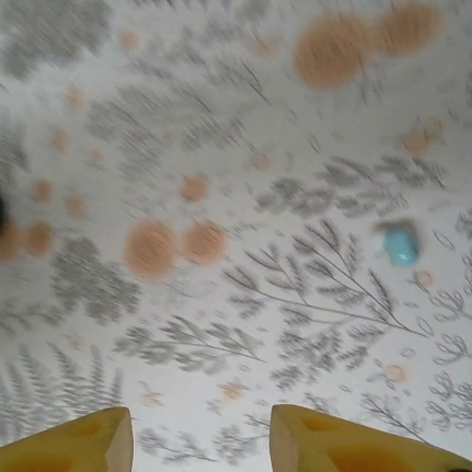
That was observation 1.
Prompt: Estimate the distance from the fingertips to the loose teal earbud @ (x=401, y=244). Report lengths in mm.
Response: About 178 mm.

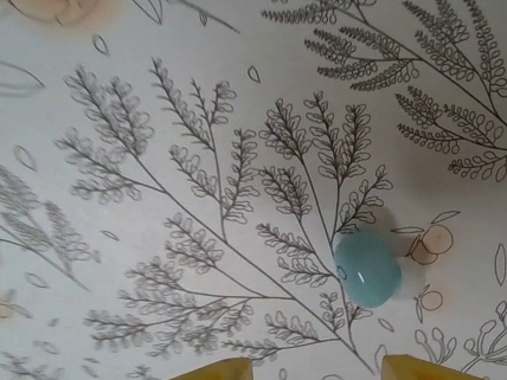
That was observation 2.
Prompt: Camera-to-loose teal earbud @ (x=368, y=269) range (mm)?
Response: About 124 mm.

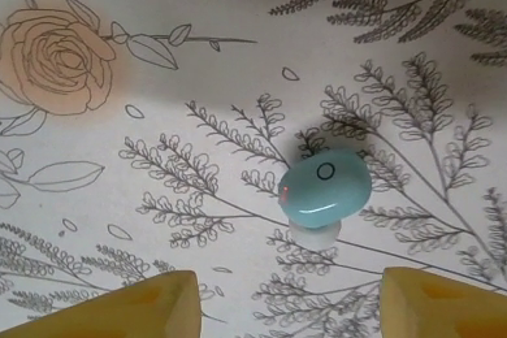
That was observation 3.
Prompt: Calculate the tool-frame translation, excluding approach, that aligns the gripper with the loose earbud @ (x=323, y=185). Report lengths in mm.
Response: Right: 7 mm, then up: 8 mm.

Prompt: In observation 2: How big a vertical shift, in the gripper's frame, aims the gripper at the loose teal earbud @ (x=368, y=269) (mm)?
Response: Up: 3 mm.

